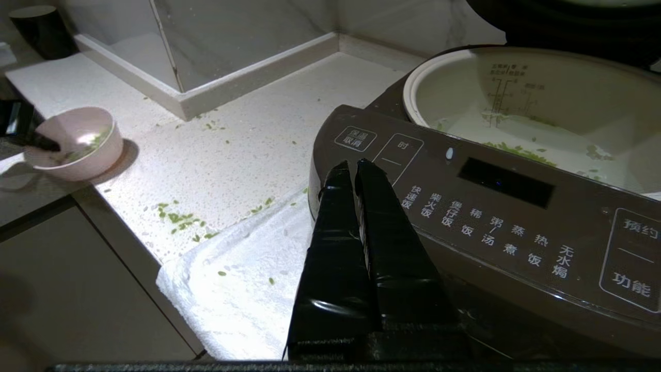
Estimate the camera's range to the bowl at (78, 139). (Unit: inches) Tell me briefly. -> About 20.9 inches from the camera.
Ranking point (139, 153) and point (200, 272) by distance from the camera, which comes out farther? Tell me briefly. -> Point (139, 153), by depth.
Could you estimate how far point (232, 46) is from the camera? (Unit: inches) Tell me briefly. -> 23.6 inches or so.
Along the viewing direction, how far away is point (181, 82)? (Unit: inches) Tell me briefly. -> I'd say 21.8 inches.
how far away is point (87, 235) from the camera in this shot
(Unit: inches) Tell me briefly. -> Estimated at 22.7 inches.
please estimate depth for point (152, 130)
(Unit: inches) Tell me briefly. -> About 22.0 inches from the camera.
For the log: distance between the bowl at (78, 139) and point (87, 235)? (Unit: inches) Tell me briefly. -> Approximately 6.6 inches.
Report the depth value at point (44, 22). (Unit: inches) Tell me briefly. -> The depth is 28.4 inches.
